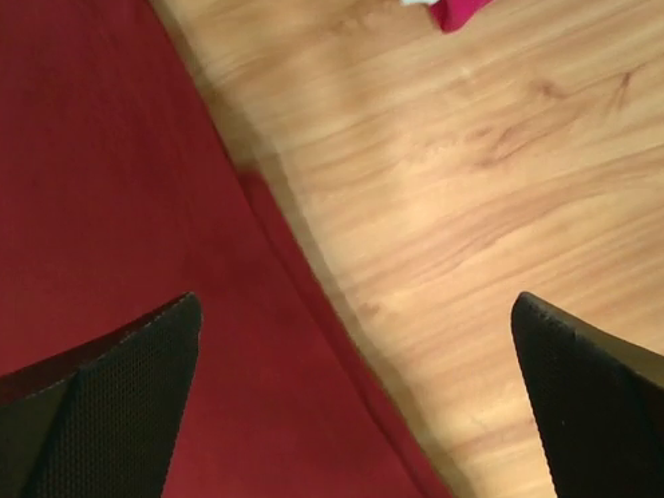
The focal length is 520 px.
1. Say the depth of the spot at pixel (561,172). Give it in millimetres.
256 mm
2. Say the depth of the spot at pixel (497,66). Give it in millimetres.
237 mm
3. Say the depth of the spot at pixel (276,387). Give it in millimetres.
288 mm
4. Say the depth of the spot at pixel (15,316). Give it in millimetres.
264 mm
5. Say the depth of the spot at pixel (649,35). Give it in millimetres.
235 mm
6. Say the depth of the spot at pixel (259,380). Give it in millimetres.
285 mm
